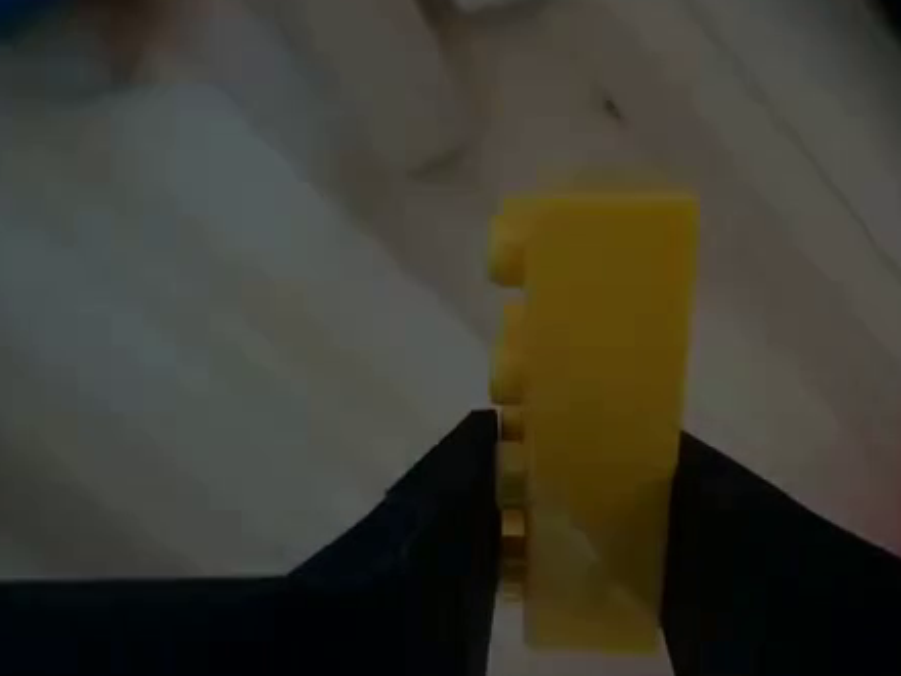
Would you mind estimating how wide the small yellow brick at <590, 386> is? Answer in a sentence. Measured across, the small yellow brick at <590, 386> comes to 0.024 m.
